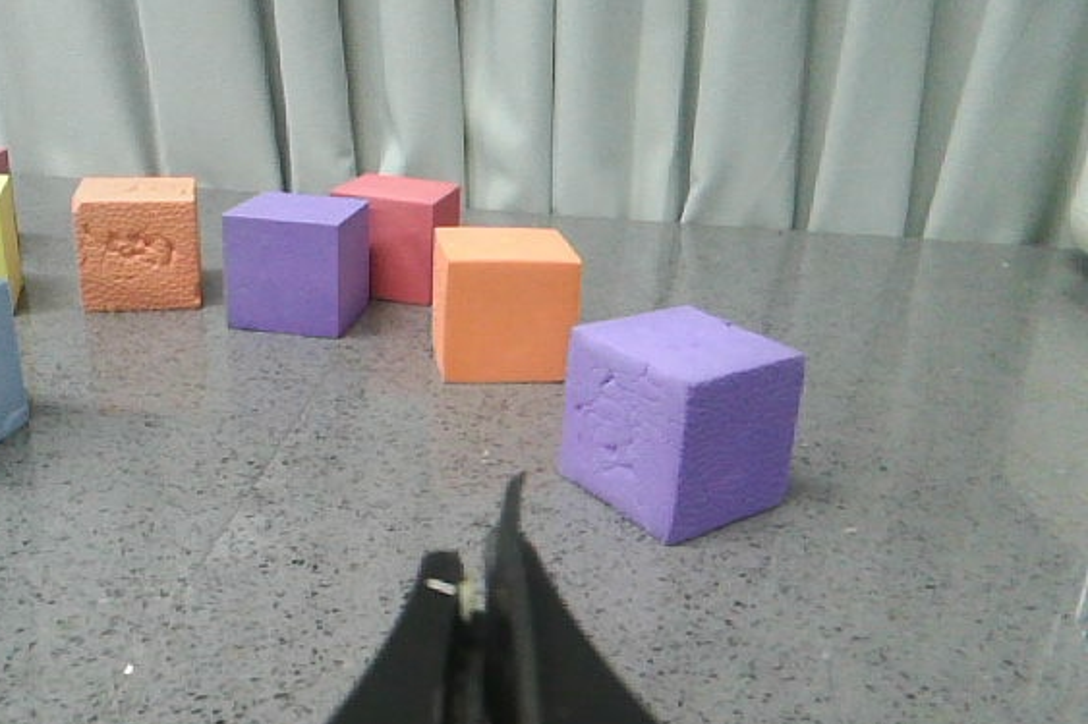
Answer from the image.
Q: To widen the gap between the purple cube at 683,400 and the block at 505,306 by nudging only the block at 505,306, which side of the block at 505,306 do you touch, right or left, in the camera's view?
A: right
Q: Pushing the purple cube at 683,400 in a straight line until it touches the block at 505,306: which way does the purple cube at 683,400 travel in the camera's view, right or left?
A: left
